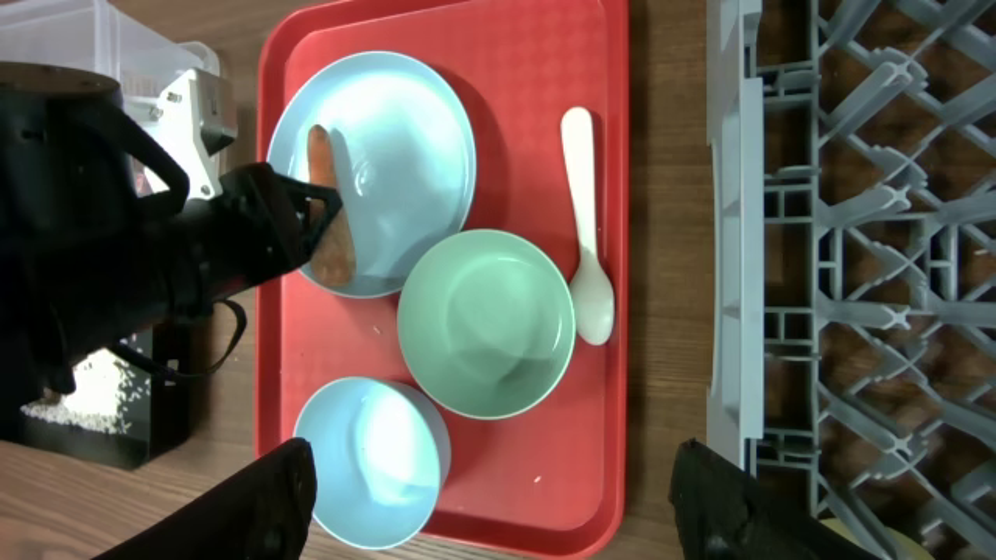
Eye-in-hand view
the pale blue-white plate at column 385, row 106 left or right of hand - Left
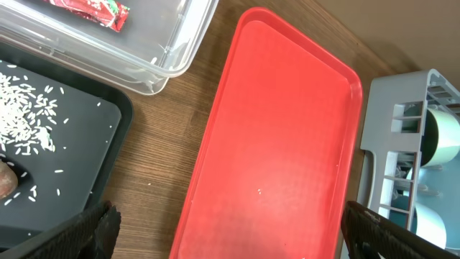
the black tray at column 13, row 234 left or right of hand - Left
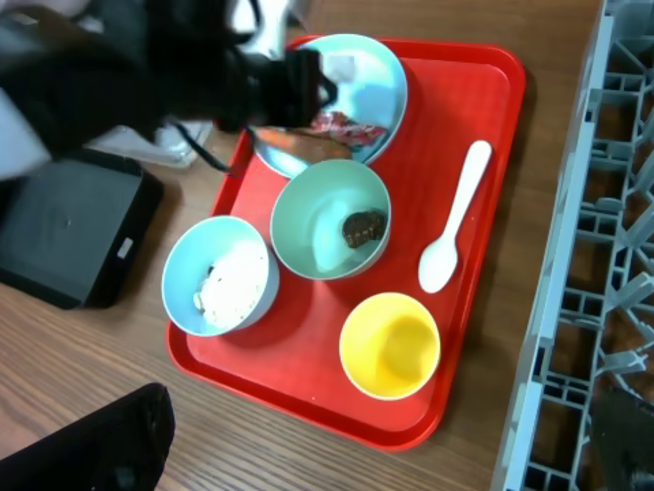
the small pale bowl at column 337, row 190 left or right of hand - Left
